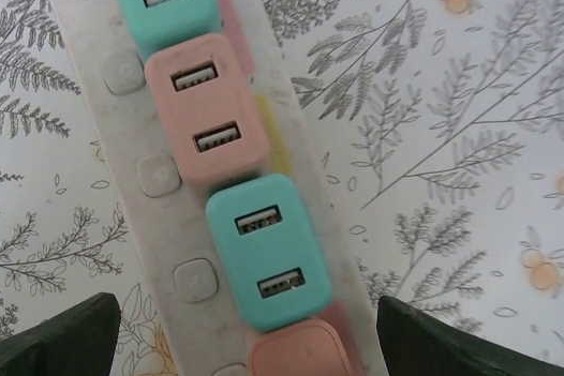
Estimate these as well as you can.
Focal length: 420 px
How far off are the gripper fingertips from the teal plug at [266, 243]?
[a] 24 mm
[b] 14 mm
[c] 8 mm
[d] 43 mm
[d] 43 mm
